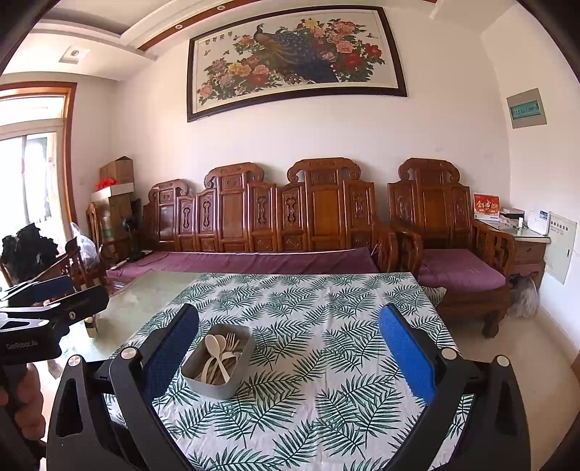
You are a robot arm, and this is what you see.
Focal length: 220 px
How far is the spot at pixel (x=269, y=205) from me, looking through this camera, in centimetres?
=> 160.8
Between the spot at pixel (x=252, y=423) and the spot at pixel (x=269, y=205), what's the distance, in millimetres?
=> 1435
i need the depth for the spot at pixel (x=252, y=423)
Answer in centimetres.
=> 31.8
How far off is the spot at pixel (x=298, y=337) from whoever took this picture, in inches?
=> 22.4
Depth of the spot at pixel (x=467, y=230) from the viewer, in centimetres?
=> 126.1
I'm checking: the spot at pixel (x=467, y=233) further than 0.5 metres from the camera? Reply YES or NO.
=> YES
